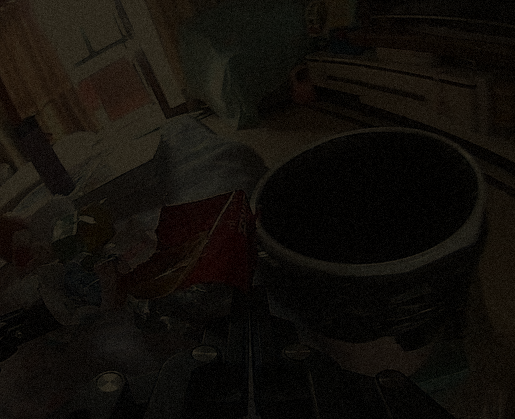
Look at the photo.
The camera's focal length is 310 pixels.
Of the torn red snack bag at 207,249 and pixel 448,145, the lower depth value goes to the torn red snack bag at 207,249.
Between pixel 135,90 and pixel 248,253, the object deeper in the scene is pixel 135,90.
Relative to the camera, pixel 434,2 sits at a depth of 87.6 centimetres.
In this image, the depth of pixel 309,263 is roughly 18.2 centimetres.
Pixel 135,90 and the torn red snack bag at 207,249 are 385.7 centimetres apart.
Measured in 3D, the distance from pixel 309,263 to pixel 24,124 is 61.0 centimetres.
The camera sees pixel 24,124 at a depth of 46.8 centimetres.
